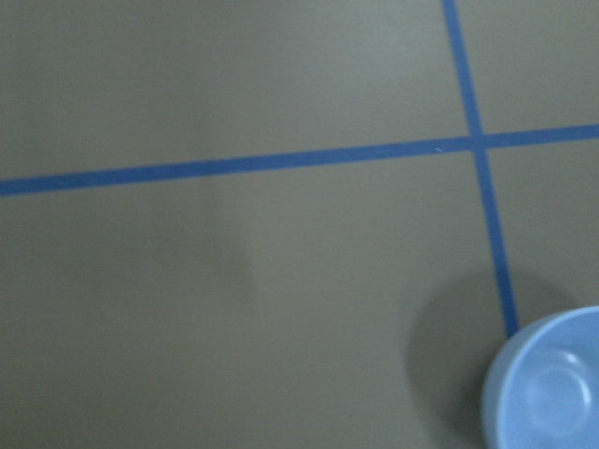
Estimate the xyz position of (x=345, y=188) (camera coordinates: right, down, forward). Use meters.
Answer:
(0.029, -0.023, 0.278)

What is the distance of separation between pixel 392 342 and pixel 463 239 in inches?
3.16

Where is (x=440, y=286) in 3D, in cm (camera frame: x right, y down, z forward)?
(8.9, 3.9, 27.7)

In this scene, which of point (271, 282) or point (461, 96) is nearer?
point (271, 282)

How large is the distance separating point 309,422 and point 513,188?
7.85 inches

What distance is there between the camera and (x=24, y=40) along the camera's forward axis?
0.893ft

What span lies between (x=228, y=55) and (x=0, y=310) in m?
0.21

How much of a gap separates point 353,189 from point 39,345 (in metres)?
0.21

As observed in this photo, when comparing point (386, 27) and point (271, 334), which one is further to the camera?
point (386, 27)

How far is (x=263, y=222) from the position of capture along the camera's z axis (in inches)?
10.74

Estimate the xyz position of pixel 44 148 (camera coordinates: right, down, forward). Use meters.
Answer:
(-0.157, -0.047, 0.269)

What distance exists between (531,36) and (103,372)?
1.164 ft

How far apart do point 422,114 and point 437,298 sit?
0.12 m

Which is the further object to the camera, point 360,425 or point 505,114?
point 505,114

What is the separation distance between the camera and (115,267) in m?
0.27

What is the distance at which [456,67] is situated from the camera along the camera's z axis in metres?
0.29

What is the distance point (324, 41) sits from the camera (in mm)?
286

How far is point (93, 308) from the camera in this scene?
0.865 feet

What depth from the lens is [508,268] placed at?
0.28 metres

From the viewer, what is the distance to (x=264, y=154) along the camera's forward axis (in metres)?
0.28

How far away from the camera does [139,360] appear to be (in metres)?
0.26
